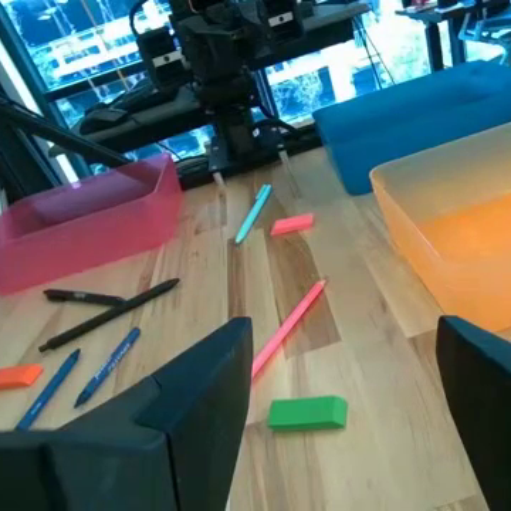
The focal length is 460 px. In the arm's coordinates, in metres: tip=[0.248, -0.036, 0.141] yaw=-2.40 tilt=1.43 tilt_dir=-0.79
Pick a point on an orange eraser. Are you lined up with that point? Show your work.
Orange eraser: at (16, 376)
Spot straight below the gripper: below the image
Offset right in the image ≈ -0.319 m
Offset up in the image ≈ 0.216 m
Image right, in the arm's axes = (cos(yaw), sin(yaw)) = (cos(-2.40), sin(-2.40)) = (-0.737, -0.675)
Image up, in the arm's axes = (-sin(yaw), cos(yaw)) = (0.675, -0.737)
Move = offset right × image right + offset up × image up = -0.319 × (-0.737, -0.675) + 0.216 × (0.675, -0.737) = (0.381, 0.056) m
New position = tip + move = (0.248, -0.036) + (0.381, 0.056) = (0.629, 0.020) m
Length of the move = √(0.381² + 0.056²) = 0.385 m
Lined up (within 0.02 m)? 0.385 ≥ 0.02, so no
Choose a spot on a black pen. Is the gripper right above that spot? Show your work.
Black pen: at (163, 288)
Spot straight below the gripper: below the image
Offset right in the image ≈ -0.203 m
Offset up in the image ≈ 0.312 m
Image right, in the arm's axes = (cos(yaw), sin(yaw)) = (cos(-2.40), sin(-2.40)) = (-0.737, -0.675)
Image up, in the arm's axes = (-sin(yaw), cos(yaw)) = (0.675, -0.737)
Move = offset right × image right + offset up × image up = -0.203 × (-0.737, -0.675) + 0.312 × (0.675, -0.737) = (0.360, -0.093) m
New position = tip + move = (0.248, -0.036) + (0.360, -0.093) = (0.608, -0.129) m
Length of the move = √(0.360² + (-0.093)²) = 0.372 m
Lined up (within 0.02 m)? 0.372 ≥ 0.02, so no
